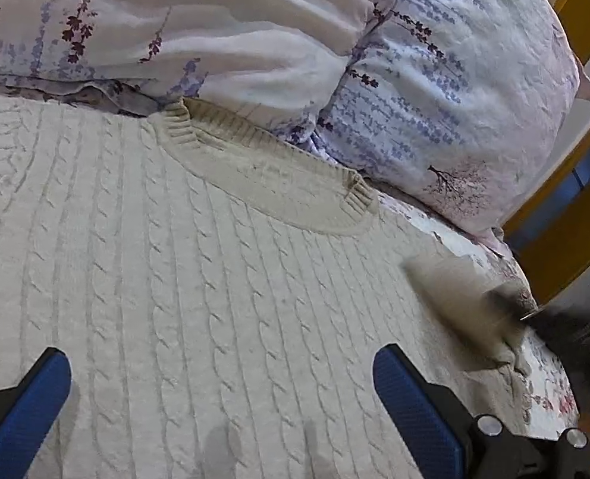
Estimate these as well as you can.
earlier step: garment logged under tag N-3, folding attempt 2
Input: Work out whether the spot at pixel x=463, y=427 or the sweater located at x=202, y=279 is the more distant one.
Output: sweater located at x=202, y=279
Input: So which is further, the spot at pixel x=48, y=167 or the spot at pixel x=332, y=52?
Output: spot at pixel x=332, y=52
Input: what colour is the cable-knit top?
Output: cream or light beige
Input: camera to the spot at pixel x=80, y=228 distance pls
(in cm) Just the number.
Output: 16.4
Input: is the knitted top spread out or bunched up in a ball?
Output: it's spread out mostly flat, with its neckline near the pillows.
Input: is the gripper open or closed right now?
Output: open
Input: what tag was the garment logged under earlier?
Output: it was logged under tag N-3.
